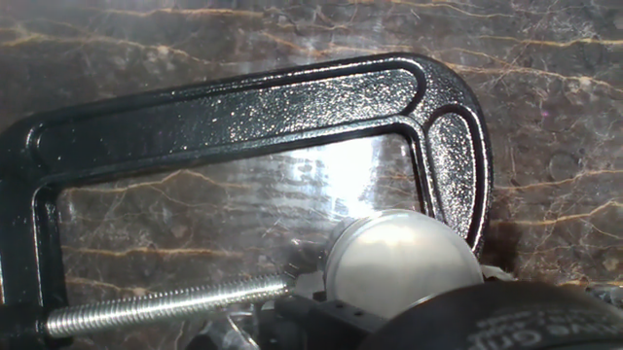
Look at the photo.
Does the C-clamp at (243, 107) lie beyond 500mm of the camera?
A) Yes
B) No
B
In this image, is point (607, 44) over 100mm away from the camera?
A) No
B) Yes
B
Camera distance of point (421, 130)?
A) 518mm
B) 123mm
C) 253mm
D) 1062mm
C
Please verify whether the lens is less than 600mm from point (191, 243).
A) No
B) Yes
B
